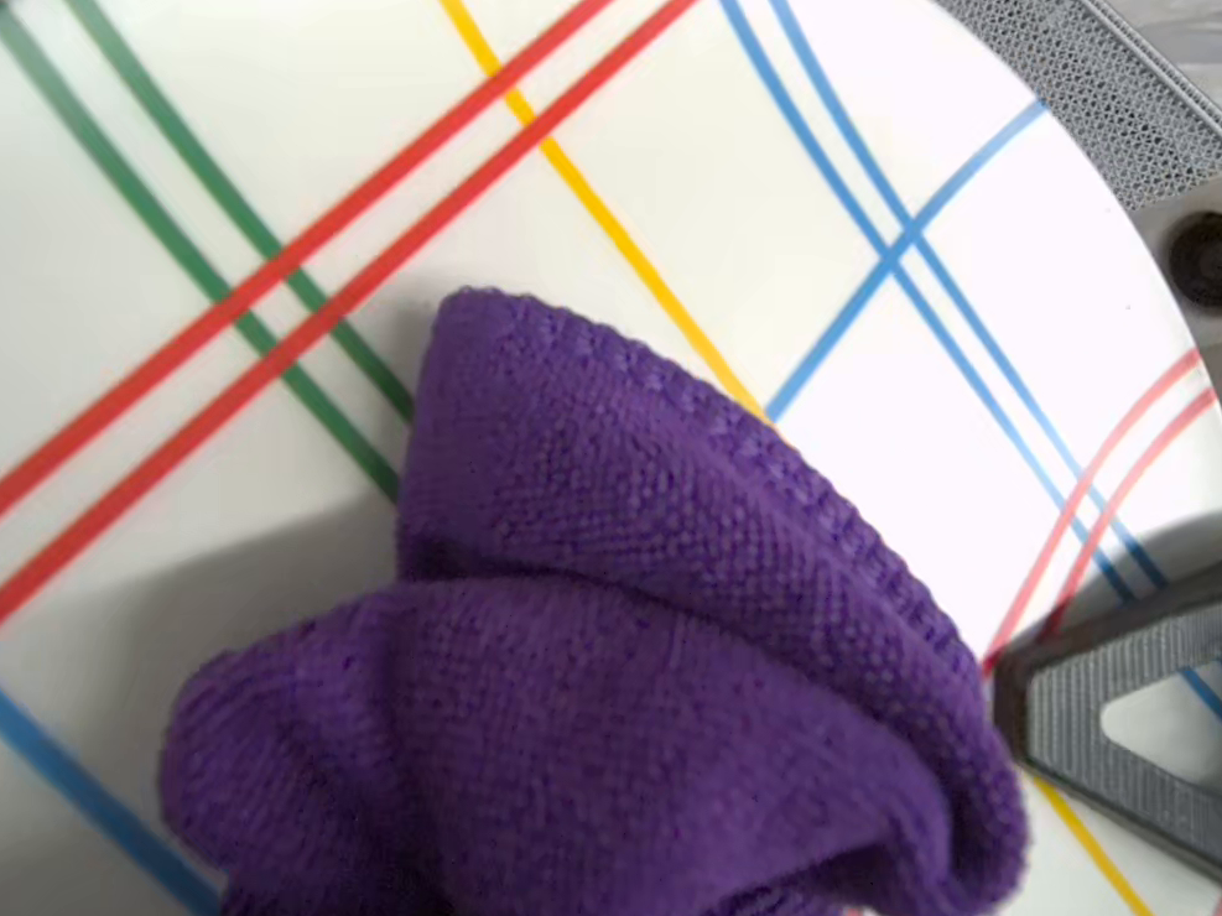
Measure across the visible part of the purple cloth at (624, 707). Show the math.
True size: about 7.4 cm
Opposite edges: (175, 707), (986, 707)
Size in pixels = 986 - 175 = 811 px
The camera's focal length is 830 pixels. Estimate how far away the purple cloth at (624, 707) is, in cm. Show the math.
Distance = focal length * true size / size in pixels = 830 * 7.4 / 811 = 7.6 cm
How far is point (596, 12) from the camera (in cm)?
11.5
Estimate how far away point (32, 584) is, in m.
0.079
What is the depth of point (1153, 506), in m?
0.157
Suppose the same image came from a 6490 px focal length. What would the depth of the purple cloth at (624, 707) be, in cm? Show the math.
Distance = focal length * true size / size in pixels = 6490 * 7.4 / 811 = 59.2 cm
